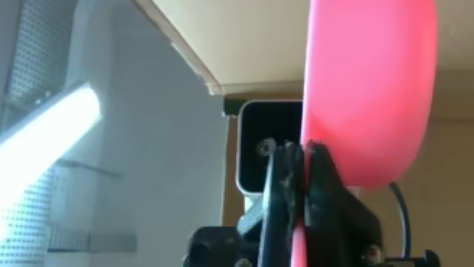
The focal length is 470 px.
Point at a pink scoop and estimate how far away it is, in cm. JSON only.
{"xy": [373, 25], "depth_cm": 11.2}
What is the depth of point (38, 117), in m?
1.624
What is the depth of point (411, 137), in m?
0.119
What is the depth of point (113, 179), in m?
2.210
